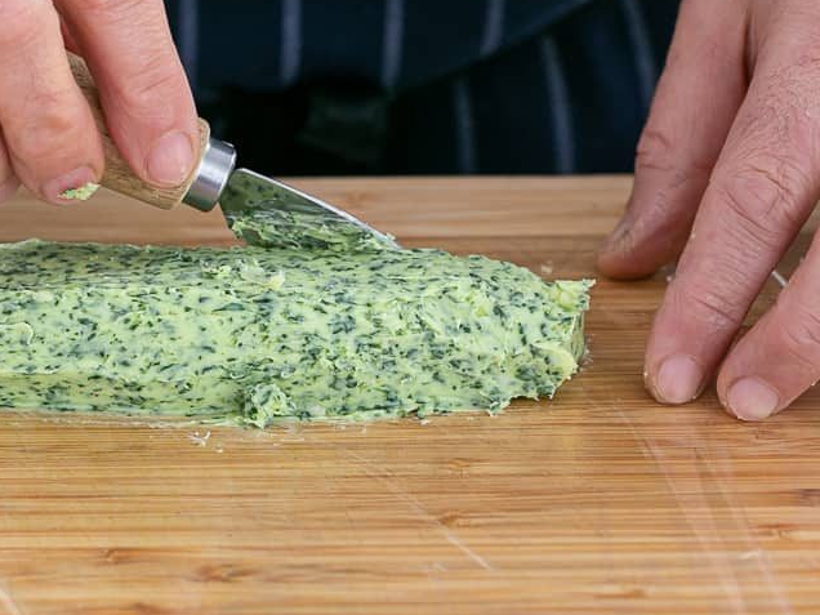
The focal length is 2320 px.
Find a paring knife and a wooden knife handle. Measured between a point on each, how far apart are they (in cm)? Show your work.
Paring knife: at (223, 185), depth ≈ 49.0 cm
Wooden knife handle: at (119, 164), depth ≈ 48.2 cm
Offset in the image plane ≈ 2.2 cm
Depth offset = 49.0 − 48.2 = 0.8 cm
Distance = √(offset in the image plane² + depth offset²) = √(2.2² + 0.8²) = 2.3 cm
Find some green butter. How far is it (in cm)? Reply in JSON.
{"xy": [218, 331], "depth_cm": 47.6}
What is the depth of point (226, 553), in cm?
42.8
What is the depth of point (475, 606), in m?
0.414
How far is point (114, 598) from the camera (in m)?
0.416
